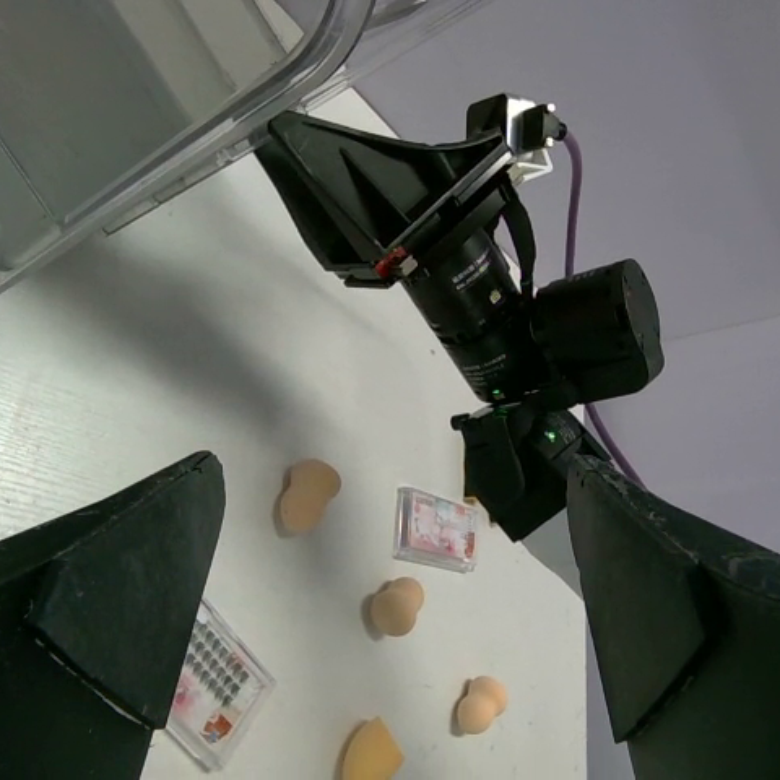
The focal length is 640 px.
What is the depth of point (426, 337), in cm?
66.9
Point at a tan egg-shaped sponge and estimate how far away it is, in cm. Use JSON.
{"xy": [314, 480], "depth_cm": 47.0}
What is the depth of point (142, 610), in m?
0.11
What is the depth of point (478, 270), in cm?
34.5
